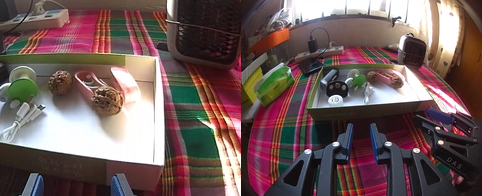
Query: What is the distance between the camera and the counter at [231, 118]? Roughly is fine.
Result: 22 cm.
Query: Which is at less depth: the surface at [234, 33] or the surface at [39, 141]?
Result: The surface at [39, 141].
Query: Give me the depth of the surface at [194, 1]. Roughly is fine.
Result: 25 cm.
Query: Is the surface at [160, 44] in front of the surface at [189, 30], as seen from the camera?
Result: No.
Query: depth of the surface at [39, 187]
Roughly is fine.
Result: 10 cm.
